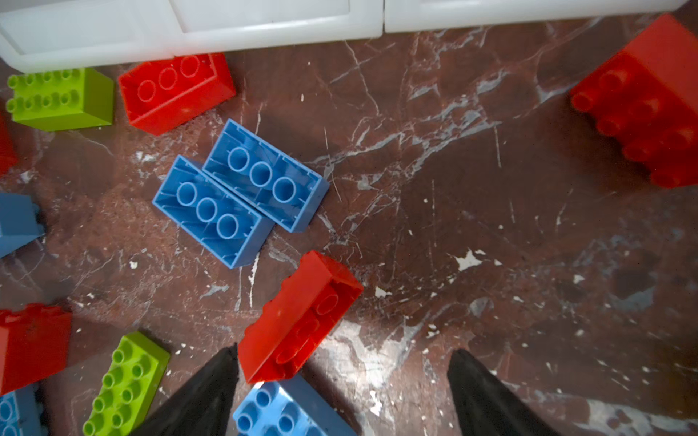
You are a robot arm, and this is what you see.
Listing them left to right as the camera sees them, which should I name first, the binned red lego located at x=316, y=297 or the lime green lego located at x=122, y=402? the lime green lego
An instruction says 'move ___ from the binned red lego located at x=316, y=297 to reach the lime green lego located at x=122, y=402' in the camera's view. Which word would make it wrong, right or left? right
